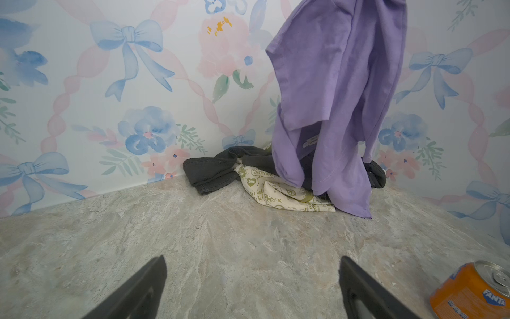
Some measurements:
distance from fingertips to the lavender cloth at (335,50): 13 in
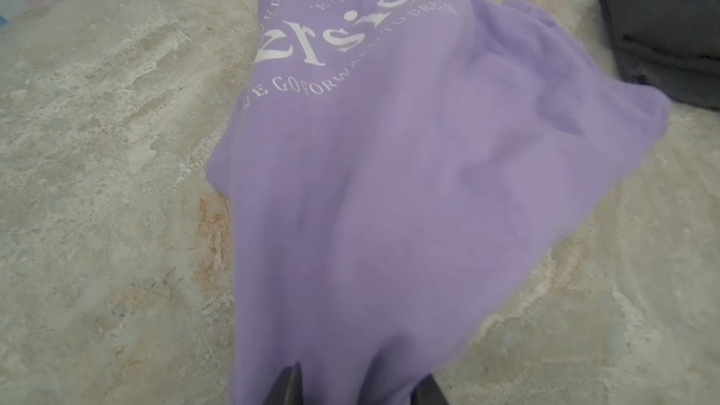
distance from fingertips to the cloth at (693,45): 17 in
